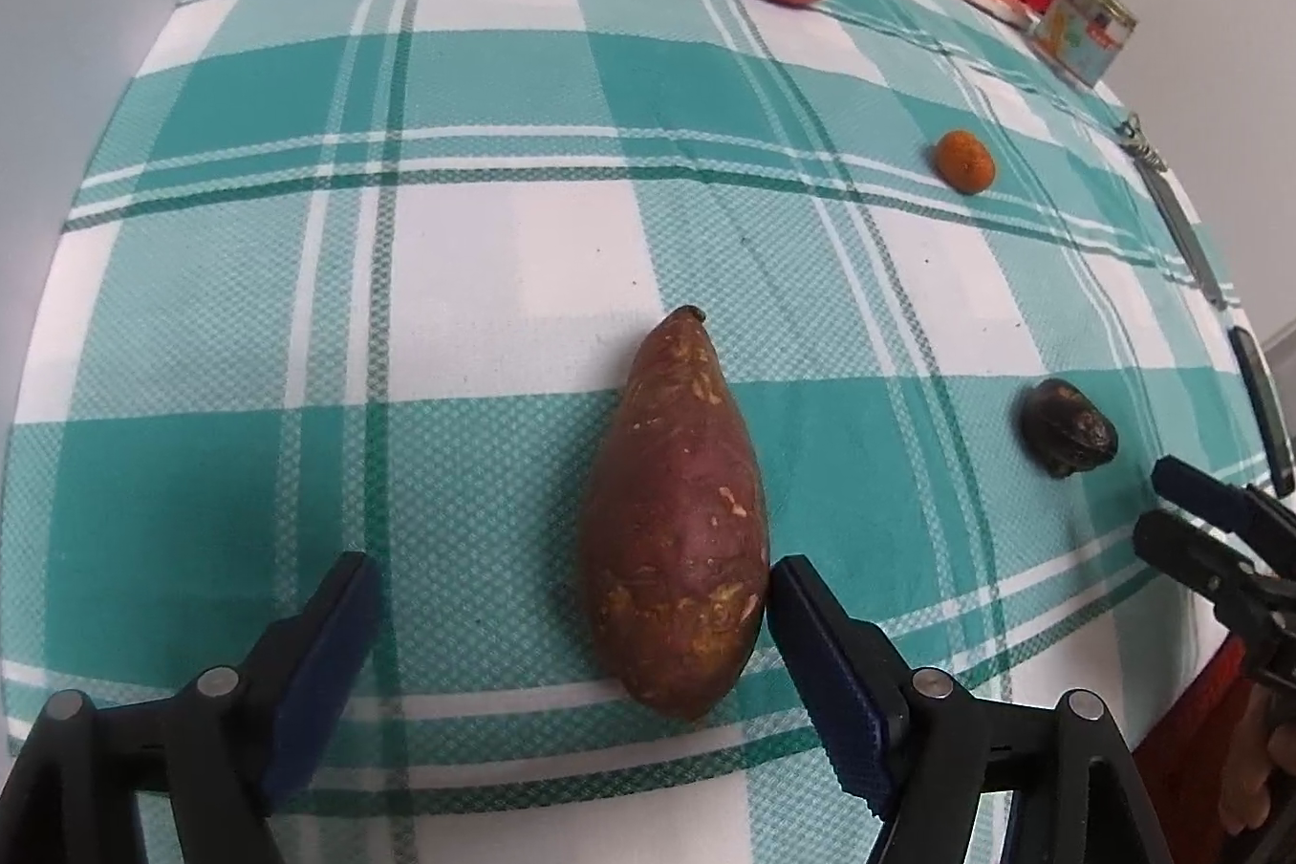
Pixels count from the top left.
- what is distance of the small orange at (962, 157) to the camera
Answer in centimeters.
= 21.2
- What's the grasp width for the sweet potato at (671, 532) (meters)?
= 0.036
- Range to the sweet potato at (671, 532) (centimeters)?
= 10.3
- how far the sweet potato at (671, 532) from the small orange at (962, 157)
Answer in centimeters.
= 24.1
